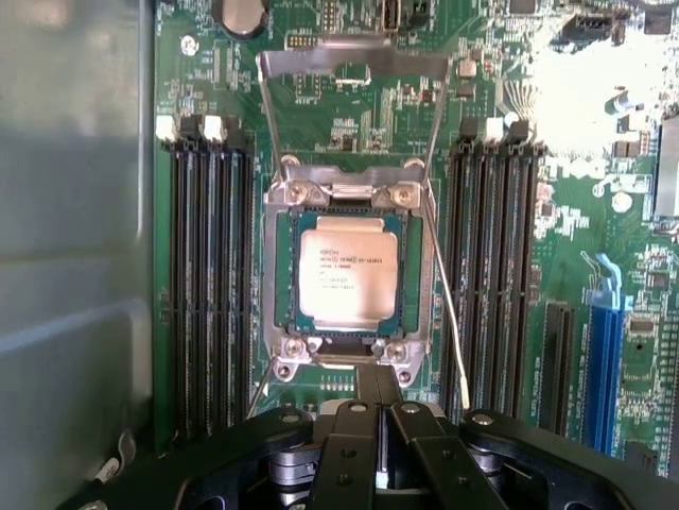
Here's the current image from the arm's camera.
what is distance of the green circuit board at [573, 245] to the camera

Roughly 185 millimetres.

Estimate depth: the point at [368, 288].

182 millimetres.

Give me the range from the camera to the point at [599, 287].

About 186 millimetres from the camera.

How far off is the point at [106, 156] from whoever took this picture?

Roughly 160 millimetres from the viewpoint.

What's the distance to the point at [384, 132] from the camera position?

Looks like 185 millimetres.

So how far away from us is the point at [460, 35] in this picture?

Roughly 180 millimetres.

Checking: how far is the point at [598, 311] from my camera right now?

182 millimetres.

